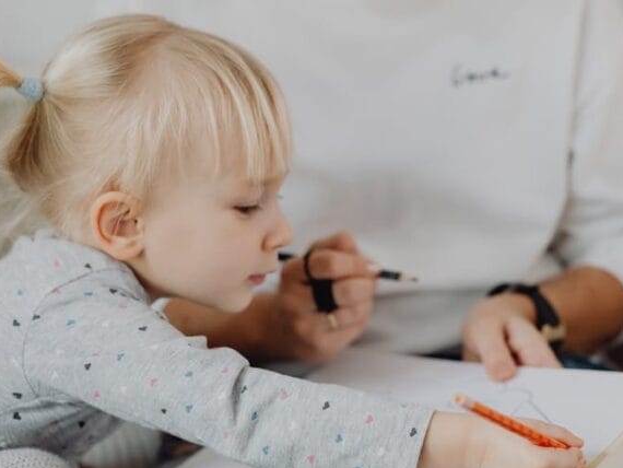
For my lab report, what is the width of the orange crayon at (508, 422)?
0.7 centimetres
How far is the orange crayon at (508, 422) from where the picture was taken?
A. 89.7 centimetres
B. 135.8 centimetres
A
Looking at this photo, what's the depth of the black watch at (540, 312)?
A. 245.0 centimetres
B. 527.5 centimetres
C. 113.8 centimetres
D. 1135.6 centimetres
C
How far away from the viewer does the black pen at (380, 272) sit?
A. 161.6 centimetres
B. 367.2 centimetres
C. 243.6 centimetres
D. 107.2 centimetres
D
